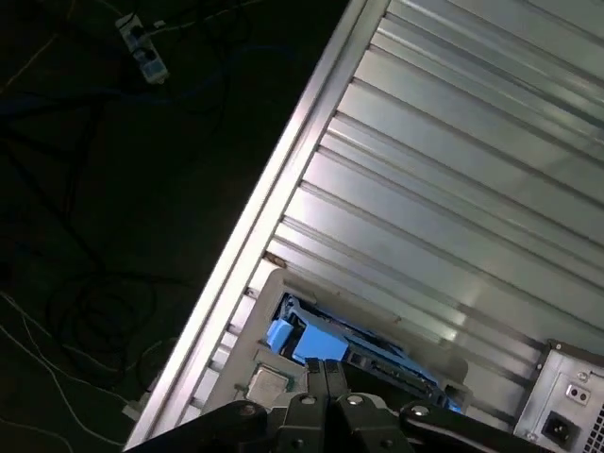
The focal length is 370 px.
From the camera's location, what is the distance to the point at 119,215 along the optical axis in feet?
3.887

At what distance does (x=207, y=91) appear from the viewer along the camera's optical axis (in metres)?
1.213

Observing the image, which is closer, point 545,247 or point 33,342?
point 545,247

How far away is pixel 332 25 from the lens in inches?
48.90

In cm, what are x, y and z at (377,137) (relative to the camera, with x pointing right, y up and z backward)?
(7.7, 9.6, -38.1)

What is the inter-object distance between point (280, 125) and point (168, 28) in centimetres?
48.5

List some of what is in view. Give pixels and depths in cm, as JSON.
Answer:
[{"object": "disk", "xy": [311, 344], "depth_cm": 21.0}, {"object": "power socket", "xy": [563, 430], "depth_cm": 32.7}, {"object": "pale grey holder", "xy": [247, 359], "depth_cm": 35.5}]

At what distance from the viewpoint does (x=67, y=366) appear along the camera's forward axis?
117.6 centimetres

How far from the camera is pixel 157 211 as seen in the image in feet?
3.906

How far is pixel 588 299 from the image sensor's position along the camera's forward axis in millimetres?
381

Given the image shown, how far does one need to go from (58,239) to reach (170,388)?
104.8 cm

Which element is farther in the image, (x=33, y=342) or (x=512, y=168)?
(x=33, y=342)

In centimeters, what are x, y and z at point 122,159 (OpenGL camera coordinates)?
(-57.7, 23.3, -118.9)

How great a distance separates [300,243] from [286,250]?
0.61 inches

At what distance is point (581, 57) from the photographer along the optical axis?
1.287 ft

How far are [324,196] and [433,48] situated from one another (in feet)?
0.638

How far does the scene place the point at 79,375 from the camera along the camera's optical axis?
3.857 feet

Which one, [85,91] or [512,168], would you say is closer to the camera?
[512,168]
